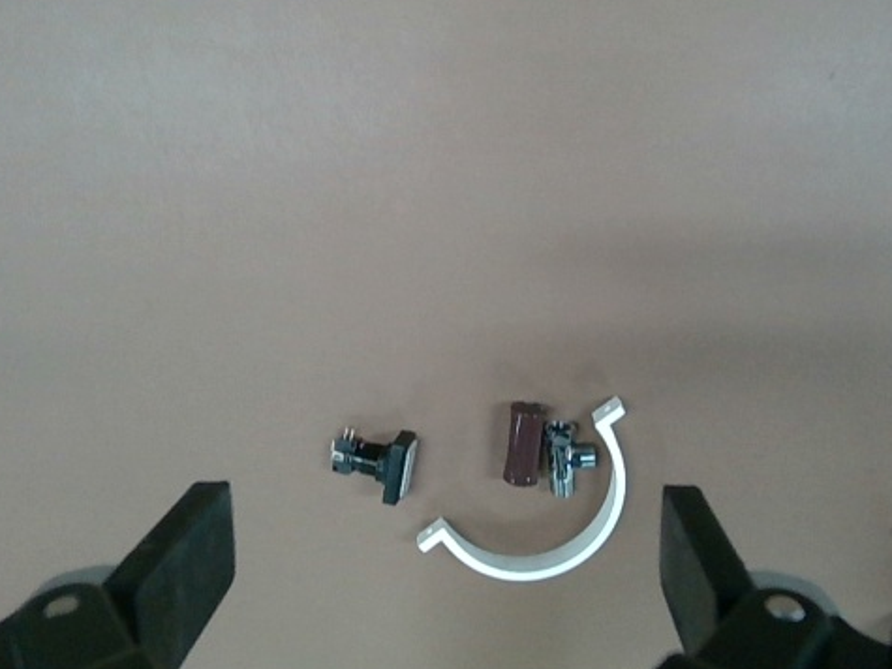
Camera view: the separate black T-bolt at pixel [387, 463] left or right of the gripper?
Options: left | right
left
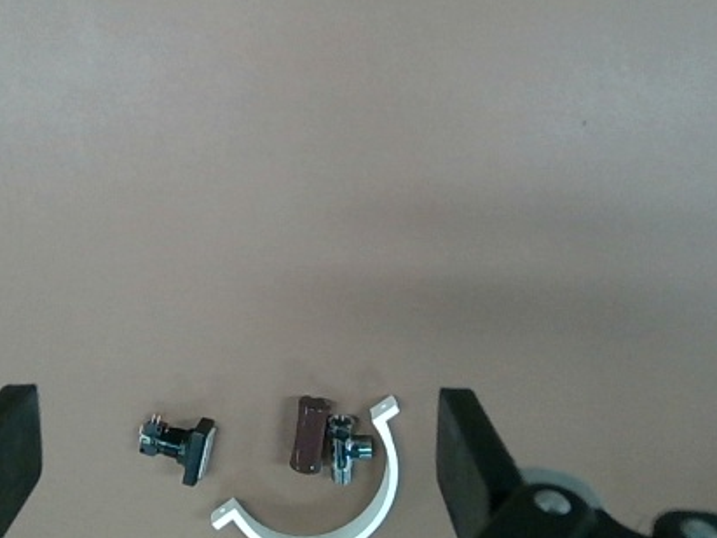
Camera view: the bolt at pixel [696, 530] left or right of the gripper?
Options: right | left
right
